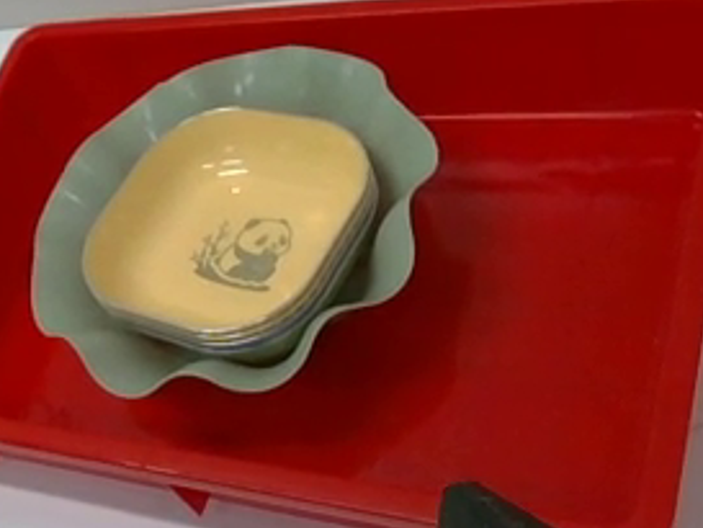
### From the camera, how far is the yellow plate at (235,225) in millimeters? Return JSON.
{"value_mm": 571}

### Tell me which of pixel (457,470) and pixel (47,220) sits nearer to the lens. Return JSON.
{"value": "pixel (457,470)"}

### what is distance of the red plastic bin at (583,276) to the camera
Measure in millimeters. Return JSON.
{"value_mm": 527}

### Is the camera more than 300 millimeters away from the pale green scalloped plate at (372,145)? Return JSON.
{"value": true}

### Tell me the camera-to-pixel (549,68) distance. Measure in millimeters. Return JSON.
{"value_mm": 568}

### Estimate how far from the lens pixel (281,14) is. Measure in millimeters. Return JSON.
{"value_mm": 595}

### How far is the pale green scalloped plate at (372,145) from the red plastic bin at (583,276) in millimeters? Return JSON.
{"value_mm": 126}

